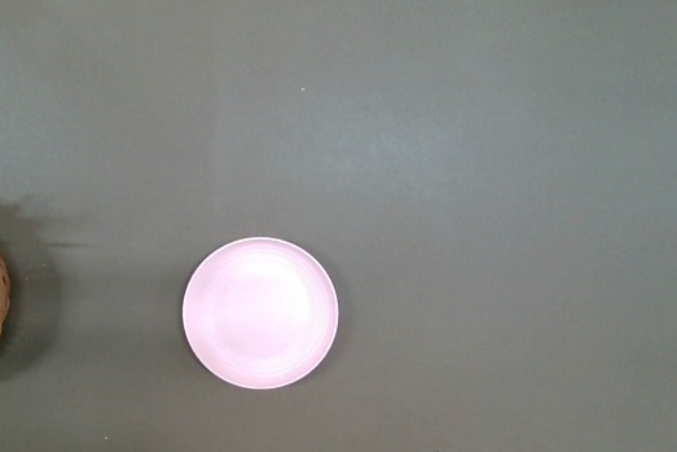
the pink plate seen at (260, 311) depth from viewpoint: 64.9 cm
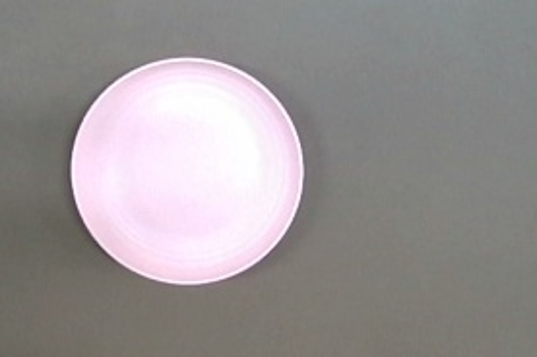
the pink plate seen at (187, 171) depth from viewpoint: 65.2 cm
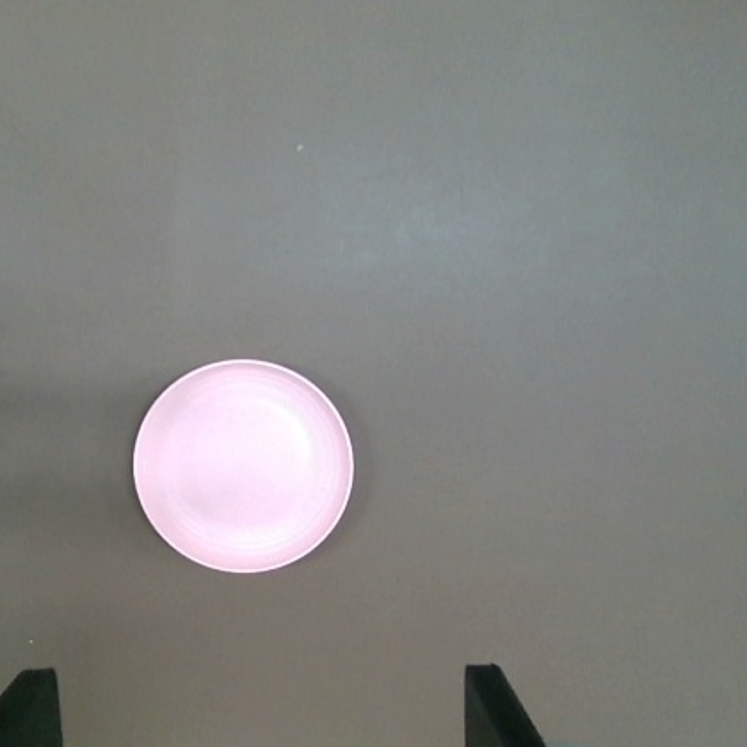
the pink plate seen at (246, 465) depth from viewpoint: 63.3 cm
